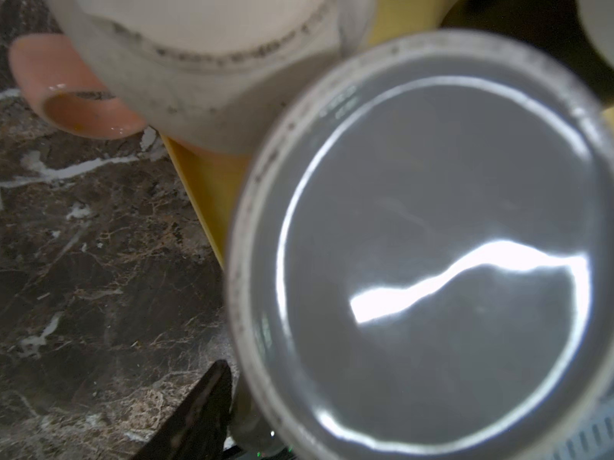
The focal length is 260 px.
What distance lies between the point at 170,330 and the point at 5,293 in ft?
0.29

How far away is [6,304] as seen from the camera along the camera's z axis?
0.471 feet

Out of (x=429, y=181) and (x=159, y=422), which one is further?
(x=159, y=422)

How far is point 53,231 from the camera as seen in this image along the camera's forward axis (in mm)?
143

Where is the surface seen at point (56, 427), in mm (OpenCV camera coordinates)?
(-146, 108, 151)

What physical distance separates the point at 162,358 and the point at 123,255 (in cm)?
6.1

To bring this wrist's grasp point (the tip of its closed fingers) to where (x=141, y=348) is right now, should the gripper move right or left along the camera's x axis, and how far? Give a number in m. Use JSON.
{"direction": "left", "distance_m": 0.097}

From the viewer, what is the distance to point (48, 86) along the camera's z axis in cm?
8.6

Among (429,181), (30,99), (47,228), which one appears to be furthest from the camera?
(47,228)

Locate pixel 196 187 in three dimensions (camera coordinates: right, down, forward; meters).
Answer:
(-0.059, -0.021, 0.139)

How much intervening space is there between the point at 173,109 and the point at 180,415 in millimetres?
73

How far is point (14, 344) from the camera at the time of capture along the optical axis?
146mm

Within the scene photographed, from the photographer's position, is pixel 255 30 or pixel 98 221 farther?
pixel 98 221

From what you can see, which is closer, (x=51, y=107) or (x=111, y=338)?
(x=51, y=107)

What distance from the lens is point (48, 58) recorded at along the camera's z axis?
85mm

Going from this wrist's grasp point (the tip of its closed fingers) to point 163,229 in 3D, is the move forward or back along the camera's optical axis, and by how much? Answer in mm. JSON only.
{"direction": "forward", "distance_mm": 54}

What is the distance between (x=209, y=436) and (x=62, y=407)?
0.478 feet

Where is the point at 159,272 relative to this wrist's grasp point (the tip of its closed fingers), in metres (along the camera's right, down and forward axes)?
(-0.085, -0.028, 0.056)

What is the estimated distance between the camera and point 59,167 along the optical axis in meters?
0.14

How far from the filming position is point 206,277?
0.15m

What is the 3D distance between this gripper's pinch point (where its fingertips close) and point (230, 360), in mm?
83

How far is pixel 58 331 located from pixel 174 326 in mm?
63

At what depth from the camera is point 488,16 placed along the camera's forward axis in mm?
117

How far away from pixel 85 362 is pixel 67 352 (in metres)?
0.01

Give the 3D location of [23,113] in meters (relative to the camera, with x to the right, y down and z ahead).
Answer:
(-0.149, -0.058, 0.137)

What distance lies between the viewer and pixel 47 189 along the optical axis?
141 mm

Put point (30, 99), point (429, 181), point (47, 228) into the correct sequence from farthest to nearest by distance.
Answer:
1. point (47, 228)
2. point (30, 99)
3. point (429, 181)
